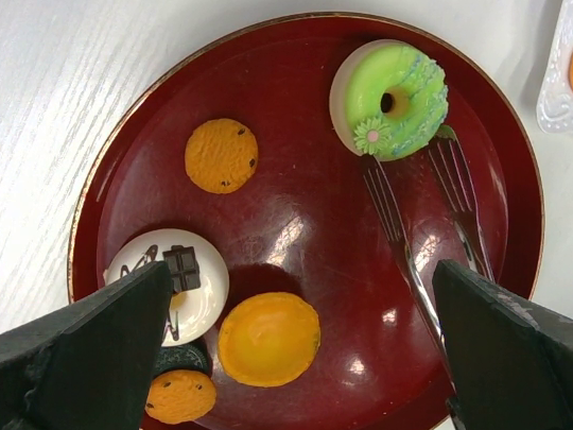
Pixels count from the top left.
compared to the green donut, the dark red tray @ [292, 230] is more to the left in this shot.
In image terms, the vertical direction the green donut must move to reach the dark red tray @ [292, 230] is down.
